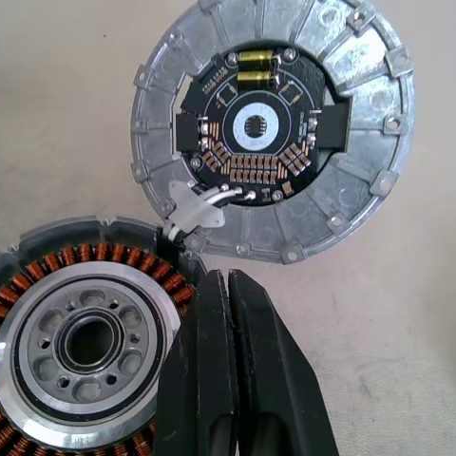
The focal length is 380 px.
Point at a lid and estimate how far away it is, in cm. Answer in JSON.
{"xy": [273, 128], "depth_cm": 11.2}
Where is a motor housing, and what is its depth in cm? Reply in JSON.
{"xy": [46, 336], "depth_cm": 11.2}
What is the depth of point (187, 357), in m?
0.070
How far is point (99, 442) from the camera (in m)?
0.097
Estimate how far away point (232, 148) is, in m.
0.118
